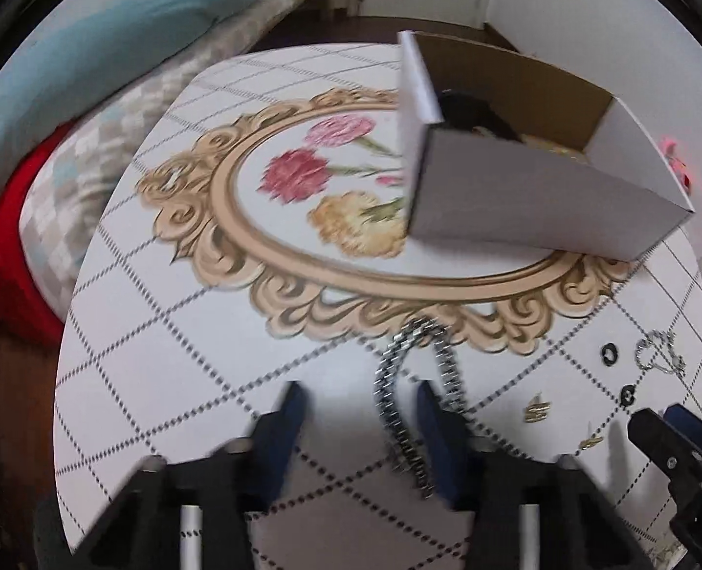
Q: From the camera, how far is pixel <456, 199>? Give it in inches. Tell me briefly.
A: The depth of pixel <456, 199> is 4.8in.
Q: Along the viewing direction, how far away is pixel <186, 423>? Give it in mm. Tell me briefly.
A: Measured from the camera, pixel <186, 423> is 117mm away.
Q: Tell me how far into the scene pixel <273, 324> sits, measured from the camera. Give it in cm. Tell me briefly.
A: The distance from the camera to pixel <273, 324> is 13.7cm.
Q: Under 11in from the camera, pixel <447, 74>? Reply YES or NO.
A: YES
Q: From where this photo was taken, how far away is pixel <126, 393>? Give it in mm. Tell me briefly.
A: The estimated depth of pixel <126, 393> from the camera is 122mm.
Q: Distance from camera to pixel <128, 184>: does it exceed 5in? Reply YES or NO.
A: YES
